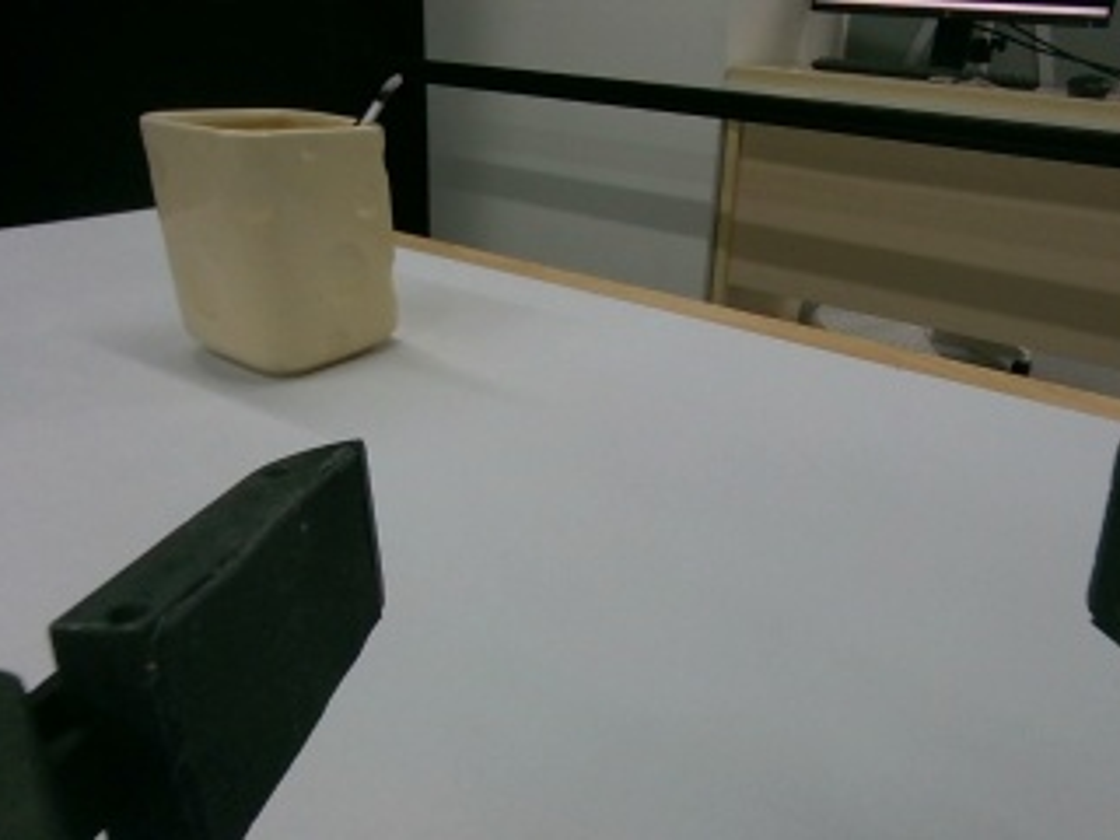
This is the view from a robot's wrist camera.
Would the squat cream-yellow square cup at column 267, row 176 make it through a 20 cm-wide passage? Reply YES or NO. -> YES
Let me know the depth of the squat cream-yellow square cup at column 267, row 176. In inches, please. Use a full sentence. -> Measured from the camera, the squat cream-yellow square cup at column 267, row 176 is 12.3 in away.
